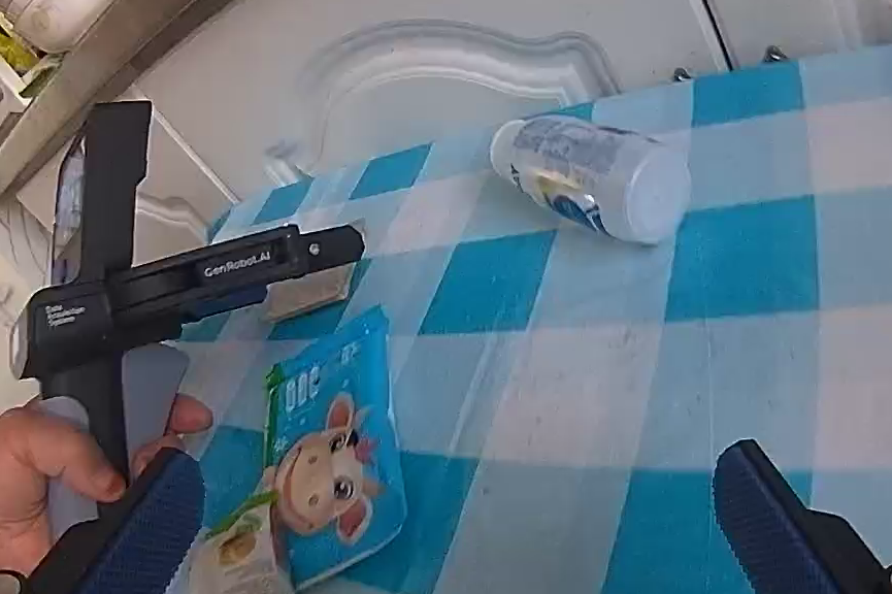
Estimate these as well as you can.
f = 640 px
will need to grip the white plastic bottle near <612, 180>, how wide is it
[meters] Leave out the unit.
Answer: 0.038
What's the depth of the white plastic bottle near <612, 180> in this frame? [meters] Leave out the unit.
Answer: 0.227
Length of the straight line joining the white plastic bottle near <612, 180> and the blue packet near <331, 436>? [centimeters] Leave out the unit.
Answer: 14.7
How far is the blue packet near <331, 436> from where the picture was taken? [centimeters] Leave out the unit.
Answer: 24.3
